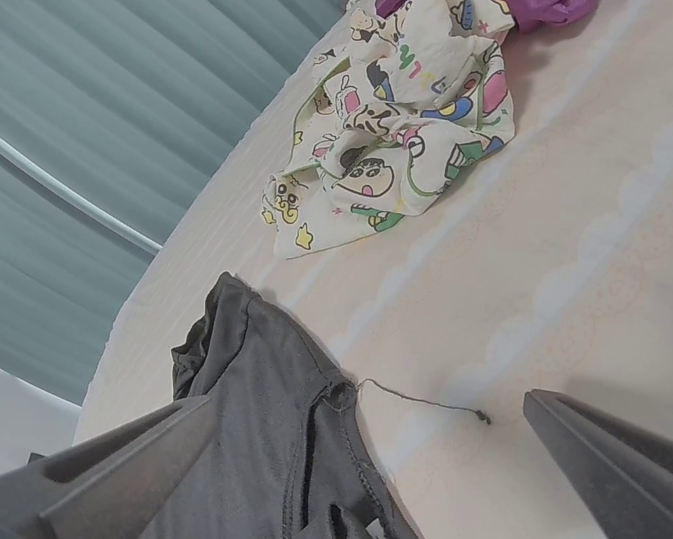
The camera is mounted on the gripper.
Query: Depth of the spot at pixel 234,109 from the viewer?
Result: Looks like 138.2 centimeters.
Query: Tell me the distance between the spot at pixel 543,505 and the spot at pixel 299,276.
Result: The distance is about 23.5 centimeters.
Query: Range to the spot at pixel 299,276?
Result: Around 29.0 centimeters.
